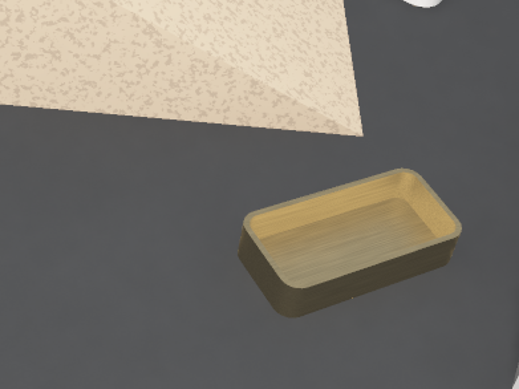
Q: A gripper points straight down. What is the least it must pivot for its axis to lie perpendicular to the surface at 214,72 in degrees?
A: 90
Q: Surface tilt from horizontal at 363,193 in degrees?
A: 90
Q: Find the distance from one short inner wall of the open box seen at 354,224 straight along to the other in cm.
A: 7.2
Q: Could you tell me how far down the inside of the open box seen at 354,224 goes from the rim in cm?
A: 1.4
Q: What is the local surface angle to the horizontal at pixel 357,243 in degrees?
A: 0
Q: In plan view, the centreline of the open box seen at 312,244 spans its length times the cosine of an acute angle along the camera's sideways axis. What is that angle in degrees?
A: 29
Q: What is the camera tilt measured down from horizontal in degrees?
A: 44
